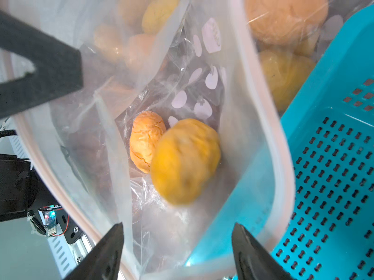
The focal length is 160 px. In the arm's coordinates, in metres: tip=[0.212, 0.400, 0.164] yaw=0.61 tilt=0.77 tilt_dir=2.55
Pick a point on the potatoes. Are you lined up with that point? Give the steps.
Potatoes: at (145, 140)
Going straight down, the gripper lands at: (210, 202)
Error right in the image ≈ -0.077 m
Error up in the image ≈ 0.078 m
Image right, in the arm's axes = (cos(yaw), sin(yaw)) = (cos(0.61), sin(0.61)) = (0.820, 0.573)
Image up, in the arm's axes = (-sin(yaw), cos(yaw)) = (-0.573, 0.820)
Move = error right × image right + error up × image up = -0.077 × (0.820, 0.573) + 0.078 × (-0.573, 0.820) = (-0.108, 0.020) m
Target = tip + move = (0.212, 0.400) + (-0.108, 0.020) = (0.104, 0.420) m
Distance to move = √((-0.108)² + 0.020²) = 0.110 m
Lined up (within 0.02 m)? 0.110 ≥ 0.02, so no
